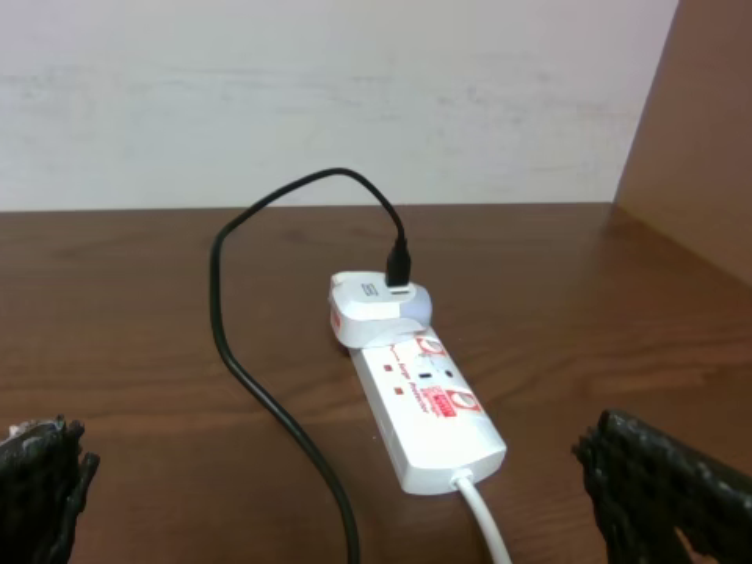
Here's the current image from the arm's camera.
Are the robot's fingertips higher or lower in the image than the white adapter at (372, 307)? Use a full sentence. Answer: The robot's fingertips are lower in the image.
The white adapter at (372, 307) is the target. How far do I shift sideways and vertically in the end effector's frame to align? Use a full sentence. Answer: Aligning the claw with the white adapter at (372, 307) in the gripper's frame takes 3.3 cm to the right and 8.9 cm down.
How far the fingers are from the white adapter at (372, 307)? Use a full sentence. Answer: Right now, the white adapter at (372, 307) is 25.3 cm from the gripper tips.
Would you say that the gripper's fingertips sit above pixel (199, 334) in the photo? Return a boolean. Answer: False.
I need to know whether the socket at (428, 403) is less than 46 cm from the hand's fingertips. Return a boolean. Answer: true
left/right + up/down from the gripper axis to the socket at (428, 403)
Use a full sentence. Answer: The sideways and vertical offset from the gripper's axis to the socket at (428, 403) is 6.4 cm to the right and 12.6 cm down.
